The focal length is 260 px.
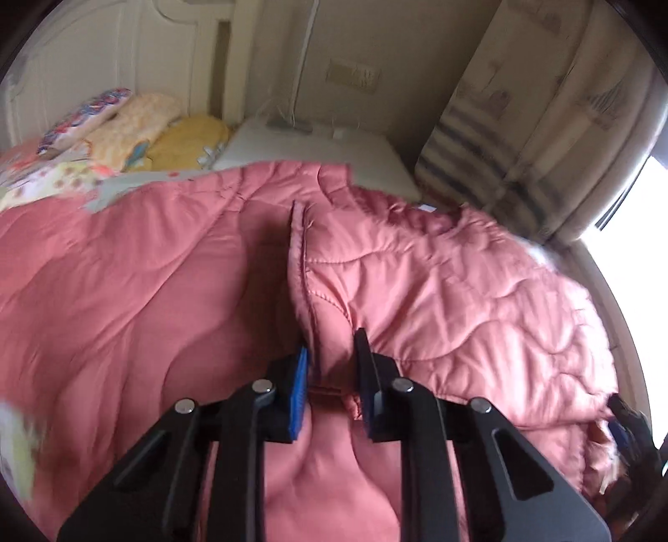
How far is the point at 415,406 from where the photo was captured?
66 millimetres

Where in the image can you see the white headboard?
(104,50)

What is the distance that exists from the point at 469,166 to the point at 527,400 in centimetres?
66.1

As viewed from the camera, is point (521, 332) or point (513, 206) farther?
point (513, 206)

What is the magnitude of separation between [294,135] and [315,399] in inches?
29.70

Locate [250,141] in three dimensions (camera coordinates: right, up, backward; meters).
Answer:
(-0.232, 0.371, -0.630)

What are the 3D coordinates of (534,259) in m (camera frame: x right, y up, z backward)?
(0.258, 0.018, -0.258)

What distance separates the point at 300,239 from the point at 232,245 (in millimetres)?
57

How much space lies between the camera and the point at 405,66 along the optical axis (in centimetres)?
64.5

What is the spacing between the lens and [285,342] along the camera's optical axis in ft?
0.449

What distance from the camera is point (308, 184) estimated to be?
0.232 metres

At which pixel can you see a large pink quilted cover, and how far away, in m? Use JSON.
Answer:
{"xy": [439, 292], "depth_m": 0.162}

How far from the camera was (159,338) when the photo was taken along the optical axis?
4.63 inches

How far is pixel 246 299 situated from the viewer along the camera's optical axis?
150 millimetres

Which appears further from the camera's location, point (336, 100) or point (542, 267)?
point (336, 100)

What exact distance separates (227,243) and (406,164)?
0.802 meters

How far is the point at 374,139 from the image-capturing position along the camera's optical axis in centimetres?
81.1

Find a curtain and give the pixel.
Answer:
(543,117)

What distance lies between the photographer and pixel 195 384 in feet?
0.363

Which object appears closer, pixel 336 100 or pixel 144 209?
pixel 144 209
